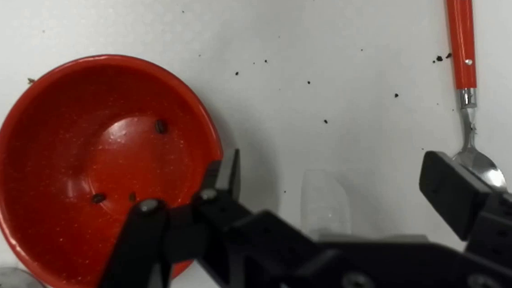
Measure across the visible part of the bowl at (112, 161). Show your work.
Physical span ≈ 16.7 cm
Opposite edges: (5, 239), (179, 79)
Span in pixels = √((179 - 5)² + (239 - 79)²) = 236 px
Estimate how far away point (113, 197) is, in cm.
28.4
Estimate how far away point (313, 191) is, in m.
0.272
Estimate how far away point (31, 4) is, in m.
0.292
